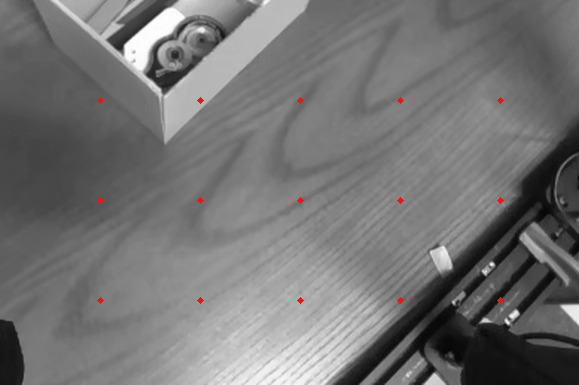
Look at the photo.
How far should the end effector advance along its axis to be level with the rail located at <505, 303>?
9.3 in
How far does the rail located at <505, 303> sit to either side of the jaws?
Right: 8.6 in
